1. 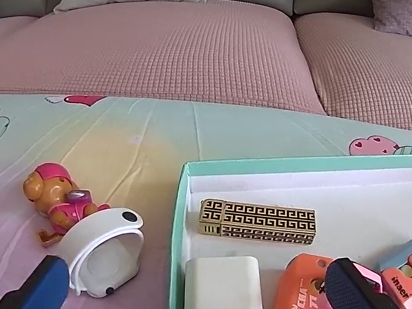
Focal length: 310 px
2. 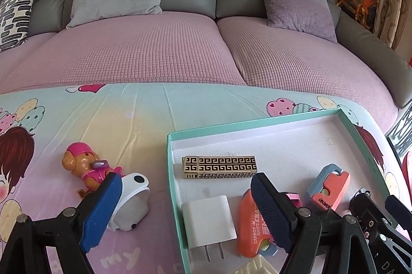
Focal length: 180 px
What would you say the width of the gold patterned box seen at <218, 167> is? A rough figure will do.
2 cm wide.
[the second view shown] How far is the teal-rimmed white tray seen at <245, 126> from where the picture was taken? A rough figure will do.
The camera is 21 cm from the teal-rimmed white tray seen at <245, 126>.
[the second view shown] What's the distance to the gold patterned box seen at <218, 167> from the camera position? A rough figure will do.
18 cm or so.
